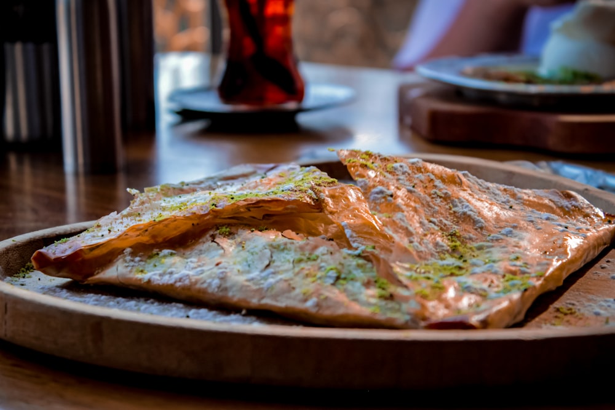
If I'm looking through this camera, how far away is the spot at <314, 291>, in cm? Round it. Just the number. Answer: 43
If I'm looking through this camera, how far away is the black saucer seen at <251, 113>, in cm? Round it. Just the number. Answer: 72
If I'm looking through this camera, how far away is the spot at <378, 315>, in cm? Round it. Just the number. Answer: 42
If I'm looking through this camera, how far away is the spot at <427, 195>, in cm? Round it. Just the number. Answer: 47
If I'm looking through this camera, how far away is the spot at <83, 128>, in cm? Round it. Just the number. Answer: 63
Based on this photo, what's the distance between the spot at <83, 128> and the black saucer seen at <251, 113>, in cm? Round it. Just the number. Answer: 13
